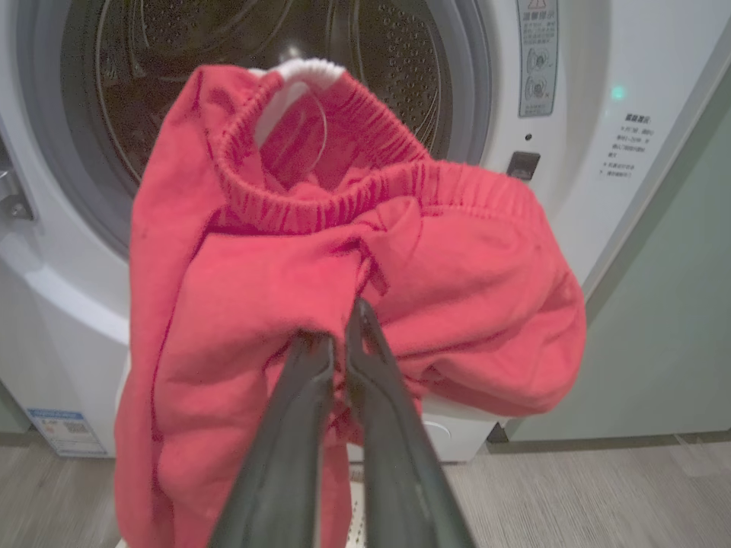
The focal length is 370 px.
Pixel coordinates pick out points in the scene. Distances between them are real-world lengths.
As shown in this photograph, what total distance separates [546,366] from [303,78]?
4.51 inches

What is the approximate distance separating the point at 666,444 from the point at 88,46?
1012mm

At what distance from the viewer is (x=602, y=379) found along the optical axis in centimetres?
48.0

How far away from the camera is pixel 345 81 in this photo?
113 millimetres

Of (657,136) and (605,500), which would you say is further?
(605,500)

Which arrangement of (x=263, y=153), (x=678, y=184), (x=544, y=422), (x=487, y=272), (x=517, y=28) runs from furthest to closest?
1. (x=544, y=422)
2. (x=678, y=184)
3. (x=517, y=28)
4. (x=263, y=153)
5. (x=487, y=272)

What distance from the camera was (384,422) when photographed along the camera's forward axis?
0.209 feet

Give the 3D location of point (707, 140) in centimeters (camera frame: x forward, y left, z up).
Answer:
(28.2, -26.4, 10.3)

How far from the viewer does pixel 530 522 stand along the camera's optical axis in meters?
0.558

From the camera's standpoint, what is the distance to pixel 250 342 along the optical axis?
82mm

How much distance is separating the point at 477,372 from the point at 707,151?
32.7cm

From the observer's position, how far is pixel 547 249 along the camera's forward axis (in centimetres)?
10.4

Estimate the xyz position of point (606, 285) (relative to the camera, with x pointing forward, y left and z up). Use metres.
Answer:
(0.377, -0.241, -0.011)

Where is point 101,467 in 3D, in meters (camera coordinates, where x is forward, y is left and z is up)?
(0.540, 0.399, -0.295)

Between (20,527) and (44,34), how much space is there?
0.626m

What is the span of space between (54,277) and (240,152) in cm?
33.7

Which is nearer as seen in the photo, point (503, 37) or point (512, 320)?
point (512, 320)

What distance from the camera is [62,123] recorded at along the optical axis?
0.815ft

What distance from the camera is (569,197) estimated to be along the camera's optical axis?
296mm

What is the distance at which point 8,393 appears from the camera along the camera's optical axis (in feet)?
1.374

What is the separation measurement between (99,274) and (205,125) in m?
0.300

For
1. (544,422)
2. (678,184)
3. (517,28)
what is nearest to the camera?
(517,28)

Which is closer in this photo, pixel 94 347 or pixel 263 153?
pixel 263 153
